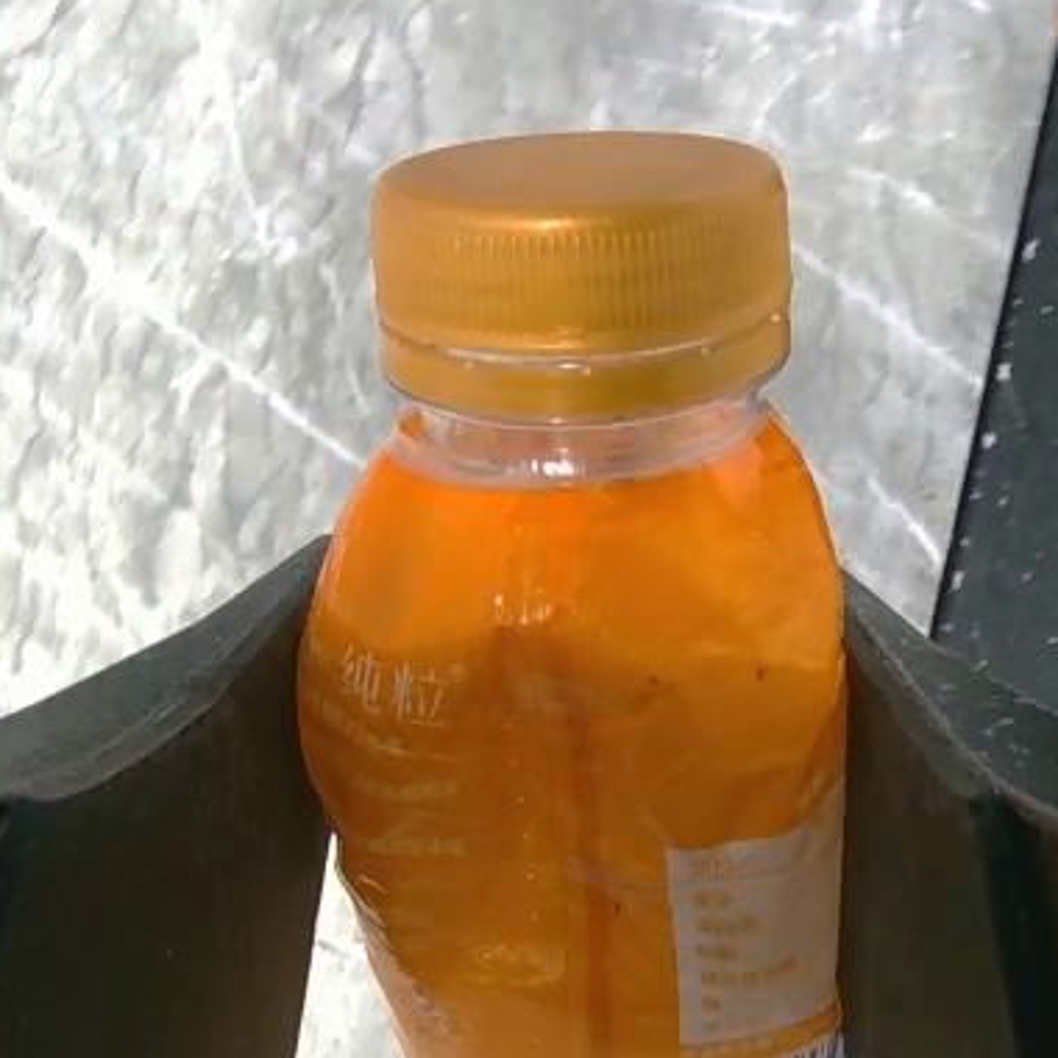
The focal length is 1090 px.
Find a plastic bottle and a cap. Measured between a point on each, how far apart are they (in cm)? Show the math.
Plastic bottle: at (574, 661), depth ≈ 9.5 cm
Cap: at (583, 277), depth ≈ 9.1 cm
Offset in the image plane ≈ 3.3 cm
Depth offset = 9.5 - 9.1 = 0.4 cm
Total distance = sqrt(offset in the image plane^2 + depth offset^2) = sqrt(3.3^2 + 0.4^2) = 3.3 cm
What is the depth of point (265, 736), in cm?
8.3
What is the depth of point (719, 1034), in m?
0.107
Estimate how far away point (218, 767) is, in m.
0.075
